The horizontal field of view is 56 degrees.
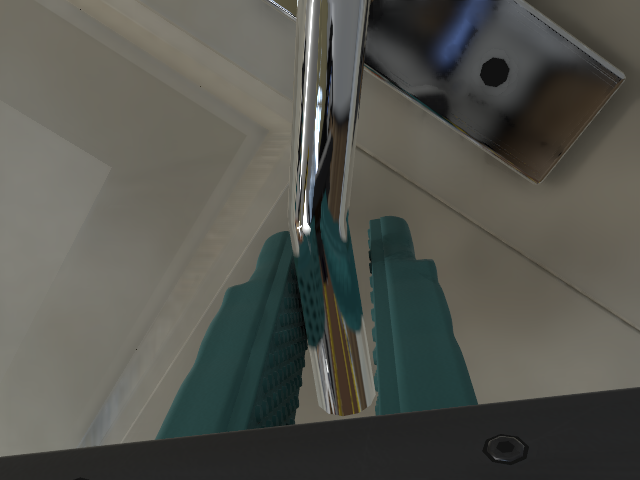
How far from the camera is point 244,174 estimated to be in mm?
216

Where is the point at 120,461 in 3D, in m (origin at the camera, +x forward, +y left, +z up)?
(0.075, 0.025, -0.028)

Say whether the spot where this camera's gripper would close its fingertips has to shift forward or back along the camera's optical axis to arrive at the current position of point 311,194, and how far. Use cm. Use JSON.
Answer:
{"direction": "back", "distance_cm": 4.8}

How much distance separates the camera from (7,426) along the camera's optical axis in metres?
0.257

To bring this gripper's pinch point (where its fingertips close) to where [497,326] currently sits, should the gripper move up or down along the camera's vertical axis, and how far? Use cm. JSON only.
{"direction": "down", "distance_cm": 2.5}

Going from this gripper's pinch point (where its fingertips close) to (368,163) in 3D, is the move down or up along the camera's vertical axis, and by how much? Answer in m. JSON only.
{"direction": "up", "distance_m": 0.032}

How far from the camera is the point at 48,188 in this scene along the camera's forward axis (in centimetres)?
21.5

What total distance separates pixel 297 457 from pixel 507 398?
18.0 centimetres

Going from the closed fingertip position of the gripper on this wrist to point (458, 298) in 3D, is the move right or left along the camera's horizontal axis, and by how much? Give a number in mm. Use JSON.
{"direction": "right", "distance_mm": 43}

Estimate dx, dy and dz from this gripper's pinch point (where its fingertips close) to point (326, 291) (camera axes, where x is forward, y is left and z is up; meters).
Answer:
(-0.038, 0.005, -0.006)

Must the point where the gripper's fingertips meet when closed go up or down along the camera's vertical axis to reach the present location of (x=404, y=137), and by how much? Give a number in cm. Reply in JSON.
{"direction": "up", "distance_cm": 4.0}

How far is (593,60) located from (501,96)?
1.11 inches

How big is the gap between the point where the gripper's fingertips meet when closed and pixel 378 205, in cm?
3.0

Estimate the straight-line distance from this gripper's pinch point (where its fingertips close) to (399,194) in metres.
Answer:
0.035

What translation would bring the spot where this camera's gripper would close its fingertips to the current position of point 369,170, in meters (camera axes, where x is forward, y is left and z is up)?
(0.016, -0.010, 0.030)

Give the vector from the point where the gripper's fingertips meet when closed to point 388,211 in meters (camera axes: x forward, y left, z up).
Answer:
(0.021, -0.017, 0.016)

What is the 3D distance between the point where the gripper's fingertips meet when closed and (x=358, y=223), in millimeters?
27

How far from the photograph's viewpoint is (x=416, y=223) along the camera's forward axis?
0.207m

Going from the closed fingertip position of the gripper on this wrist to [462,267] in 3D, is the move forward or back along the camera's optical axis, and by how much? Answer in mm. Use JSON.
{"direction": "forward", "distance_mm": 26}
